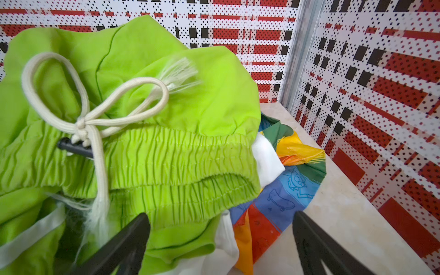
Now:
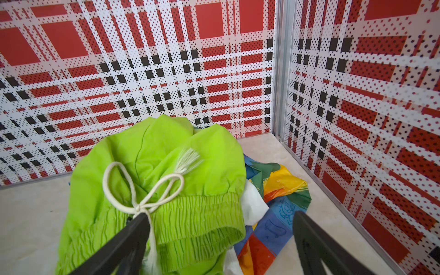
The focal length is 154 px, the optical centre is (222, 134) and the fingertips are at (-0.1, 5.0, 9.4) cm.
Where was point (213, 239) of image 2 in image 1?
[205, 195]
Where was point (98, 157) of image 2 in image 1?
[29, 46]
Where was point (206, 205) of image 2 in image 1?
[199, 145]
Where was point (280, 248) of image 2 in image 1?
[287, 224]
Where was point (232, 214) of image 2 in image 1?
[243, 158]
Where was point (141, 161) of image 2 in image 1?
[107, 72]
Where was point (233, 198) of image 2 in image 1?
[242, 141]
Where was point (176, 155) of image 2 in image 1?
[161, 65]
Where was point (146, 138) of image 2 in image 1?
[118, 40]
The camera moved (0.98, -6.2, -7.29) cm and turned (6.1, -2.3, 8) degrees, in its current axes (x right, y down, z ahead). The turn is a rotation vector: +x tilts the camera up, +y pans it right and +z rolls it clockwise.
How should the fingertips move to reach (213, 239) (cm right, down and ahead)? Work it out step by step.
Same point in image 1: (205, 195)
Lens distortion: small, but non-square pixels can throw off triangulation
Depth ≈ 18.8 cm
Right of the camera ≈ -1.1 cm
Down from the camera ≈ 12.0 cm
From the fingertips = (right, down, depth) − fingertips = (-1.1, 12.0, 18.8) − (-0.1, 5.0, 9.4) = (-1.0, 7.0, 9.4) cm
If I closed now, would that point be between the fingertips? no
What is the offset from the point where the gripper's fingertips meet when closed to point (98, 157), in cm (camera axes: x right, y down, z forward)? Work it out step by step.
Same point in image 1: (29, 46)
Lens distortion: small, but non-square pixels can throw off triangulation
Depth ≈ 21.4 cm
Right of the camera ≈ -17.3 cm
Down from the camera ≈ 3.0 cm
From the fingertips = (right, down, depth) − fingertips = (-17.3, 3.0, 21.4) − (-0.1, 5.0, 9.4) = (-17.2, -2.0, 12.0) cm
If I closed now, would that point be between the fingertips? no
